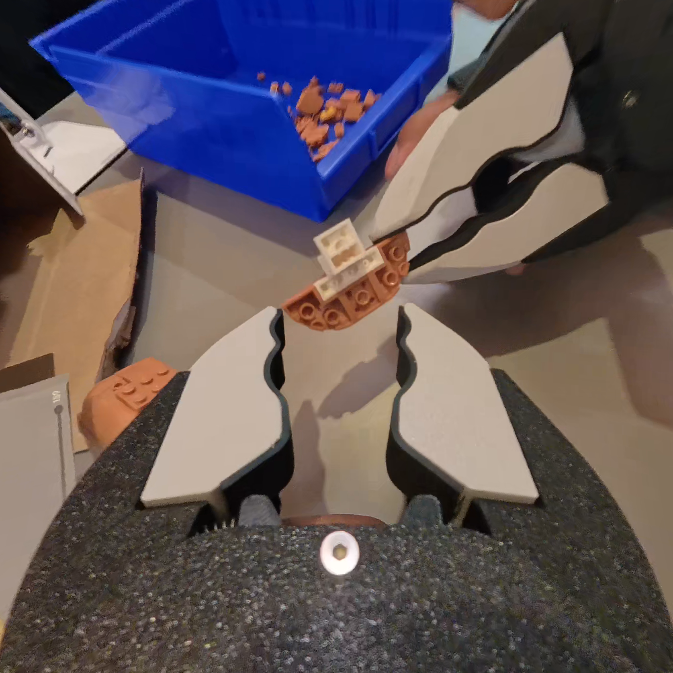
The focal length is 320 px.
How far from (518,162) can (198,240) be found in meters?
0.24

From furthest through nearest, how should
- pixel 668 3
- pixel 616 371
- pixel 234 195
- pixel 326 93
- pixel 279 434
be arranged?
pixel 326 93 > pixel 234 195 > pixel 616 371 > pixel 668 3 > pixel 279 434

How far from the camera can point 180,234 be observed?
28.9cm

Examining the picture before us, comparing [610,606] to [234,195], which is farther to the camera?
[234,195]

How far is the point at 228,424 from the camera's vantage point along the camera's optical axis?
0.251ft

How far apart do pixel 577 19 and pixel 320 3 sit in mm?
311

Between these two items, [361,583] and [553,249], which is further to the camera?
[553,249]

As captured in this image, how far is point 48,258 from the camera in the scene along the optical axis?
0.959ft

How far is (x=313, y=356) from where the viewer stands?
0.694 ft

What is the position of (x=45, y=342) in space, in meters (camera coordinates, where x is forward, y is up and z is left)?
(0.249, -0.005, 0.219)

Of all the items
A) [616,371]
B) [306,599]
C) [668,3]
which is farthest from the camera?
[616,371]

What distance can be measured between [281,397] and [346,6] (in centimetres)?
39.1

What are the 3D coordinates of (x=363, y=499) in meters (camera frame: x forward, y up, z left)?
(0.168, -0.084, -0.014)

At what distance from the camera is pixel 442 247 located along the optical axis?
140mm

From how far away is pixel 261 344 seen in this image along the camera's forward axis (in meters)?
0.10

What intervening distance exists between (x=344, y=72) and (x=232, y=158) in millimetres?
193

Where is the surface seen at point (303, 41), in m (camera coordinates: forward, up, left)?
(0.346, 0.318, 0.035)

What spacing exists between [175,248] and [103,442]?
0.19 m

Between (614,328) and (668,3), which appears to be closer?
(668,3)

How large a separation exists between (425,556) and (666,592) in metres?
0.17

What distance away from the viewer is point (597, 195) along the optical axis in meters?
0.13

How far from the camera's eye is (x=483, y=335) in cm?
20.0

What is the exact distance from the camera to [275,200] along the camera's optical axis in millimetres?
275
